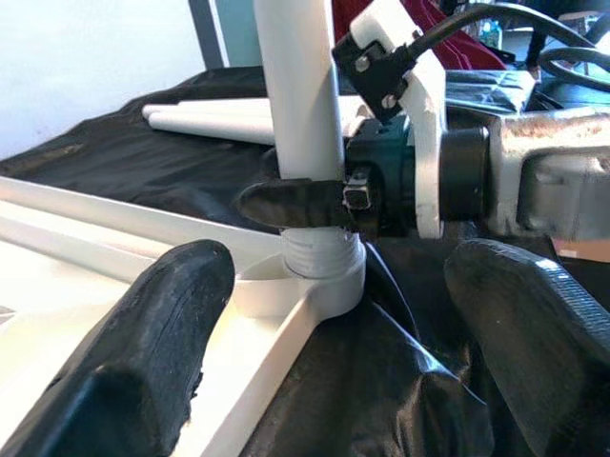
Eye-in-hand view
Operator: distance from camera to point (315,393), in millimeters? Digits only.
Robot: 210
Operator: More than 90 millimetres between the camera and the upright white table leg seen at (296,87)? Reply YES or NO.
Robot: YES
Operator: Is point (469,283) or point (234,138) the nearer one?
Robot: point (469,283)
Operator: In the actual world, point (234,138) is how far from the upright white table leg seen at (296,87), in millimeters? Digits only.
Robot: 346
Operator: How far apart, point to point, are point (469,283) and point (146,371), in millimeters? Digits only.
Robot: 73
Operator: From the camera's point of view, which is nearer: point (274,332) or point (146,371)?
Robot: point (146,371)
Operator: camera to point (484,296) distance pls
In millimeters, please. Digits only.
Robot: 87
Operator: Point (537,367) is how far from the camera, in millimeters? Digits only.
Robot: 69
